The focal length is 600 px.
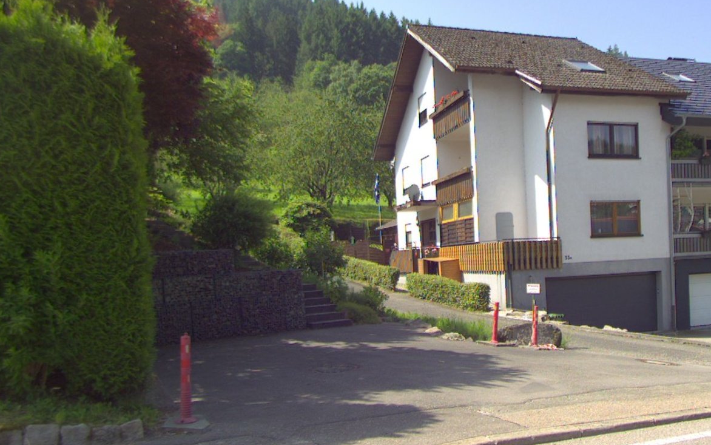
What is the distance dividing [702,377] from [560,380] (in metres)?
2.23

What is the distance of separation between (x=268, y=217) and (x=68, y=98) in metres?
8.64

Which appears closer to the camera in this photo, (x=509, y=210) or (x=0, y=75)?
(x=0, y=75)

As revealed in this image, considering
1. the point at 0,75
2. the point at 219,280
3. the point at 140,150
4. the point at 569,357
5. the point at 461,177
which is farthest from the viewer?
the point at 461,177

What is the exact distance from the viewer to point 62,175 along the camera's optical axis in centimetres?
582

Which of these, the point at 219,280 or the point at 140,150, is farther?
the point at 219,280

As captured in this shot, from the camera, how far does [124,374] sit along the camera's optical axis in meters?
5.93

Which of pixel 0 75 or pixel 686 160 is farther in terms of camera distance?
pixel 686 160

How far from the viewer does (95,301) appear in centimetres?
587

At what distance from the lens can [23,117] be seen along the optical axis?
571 centimetres

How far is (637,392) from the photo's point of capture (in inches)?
258

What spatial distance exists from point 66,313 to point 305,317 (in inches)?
324

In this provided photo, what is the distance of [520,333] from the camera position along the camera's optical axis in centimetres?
1154

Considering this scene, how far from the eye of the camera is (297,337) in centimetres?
1158

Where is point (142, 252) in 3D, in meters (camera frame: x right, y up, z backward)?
(-2.06, -0.30, -6.16)

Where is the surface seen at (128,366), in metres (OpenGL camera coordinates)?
(-2.16, -1.35, -5.96)

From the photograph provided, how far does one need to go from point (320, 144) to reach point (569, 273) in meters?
30.0

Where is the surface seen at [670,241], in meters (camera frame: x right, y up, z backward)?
(12.02, -0.67, -21.56)

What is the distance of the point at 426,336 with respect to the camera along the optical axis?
11.4m

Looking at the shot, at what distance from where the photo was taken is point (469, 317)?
1543 cm

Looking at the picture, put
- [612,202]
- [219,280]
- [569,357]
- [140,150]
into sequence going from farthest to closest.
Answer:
1. [612,202]
2. [219,280]
3. [569,357]
4. [140,150]

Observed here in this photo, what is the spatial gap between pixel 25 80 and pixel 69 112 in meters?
0.42

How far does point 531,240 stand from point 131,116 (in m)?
16.3
